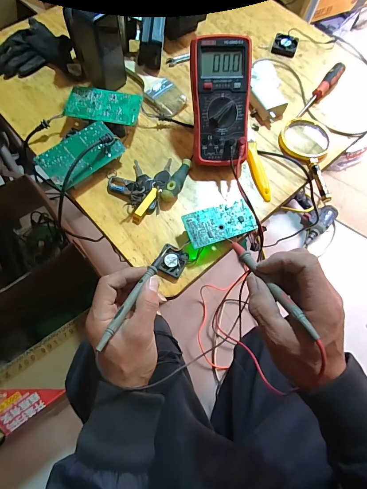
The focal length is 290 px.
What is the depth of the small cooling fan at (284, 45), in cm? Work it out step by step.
Endpoints: (273, 42), (296, 48)
Real size ≈ 5.2 cm
Size in pixels = √((296 - 273)² + (48 - 42)²) = 24 px
Depth = focal length · real size / size in pixels = 290 · 5.2 / 24 = 62.8 cm
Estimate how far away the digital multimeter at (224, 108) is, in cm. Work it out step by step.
Endpoints: (220, 35), (220, 166)
Real size ≈ 20.2 cm
Size in pixels = 166 - 35 = 131 px
Depth = focal length · real size / size in pixels = 290 · 20.2 / 131 = 44.7 cm
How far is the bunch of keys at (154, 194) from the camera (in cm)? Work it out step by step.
Endpoints: (124, 199), (190, 159)
Real size ≈ 12.4 cm
Size in pixels = √((190 - 124)² + (199 - 159)²) = 77 px
Depth = focal length · real size / size in pixels = 290 · 12.4 / 77 = 46.7 cm
